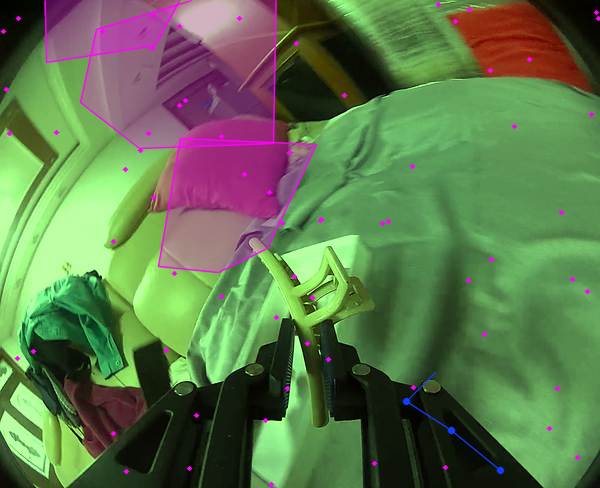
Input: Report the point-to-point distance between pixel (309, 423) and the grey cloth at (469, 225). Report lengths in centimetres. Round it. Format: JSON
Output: {"estimate_cm": 29}
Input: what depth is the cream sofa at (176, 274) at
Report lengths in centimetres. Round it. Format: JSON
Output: {"estimate_cm": 56}
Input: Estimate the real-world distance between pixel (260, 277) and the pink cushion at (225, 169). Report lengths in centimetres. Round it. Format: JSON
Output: {"estimate_cm": 29}
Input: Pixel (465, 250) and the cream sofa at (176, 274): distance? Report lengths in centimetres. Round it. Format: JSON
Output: {"estimate_cm": 63}
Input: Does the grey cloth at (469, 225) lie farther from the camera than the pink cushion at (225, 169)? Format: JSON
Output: {"estimate": false}
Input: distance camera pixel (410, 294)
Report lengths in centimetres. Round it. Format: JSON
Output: {"estimate_cm": 23}
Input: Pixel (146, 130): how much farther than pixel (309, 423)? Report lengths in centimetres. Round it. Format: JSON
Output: {"estimate_cm": 269}
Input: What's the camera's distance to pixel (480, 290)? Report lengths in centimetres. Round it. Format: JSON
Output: {"estimate_cm": 18}
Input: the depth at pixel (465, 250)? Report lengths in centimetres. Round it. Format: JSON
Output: {"estimate_cm": 21}
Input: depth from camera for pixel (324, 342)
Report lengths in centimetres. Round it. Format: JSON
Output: {"estimate_cm": 10}
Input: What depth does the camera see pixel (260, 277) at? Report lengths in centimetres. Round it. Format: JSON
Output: {"estimate_cm": 48}
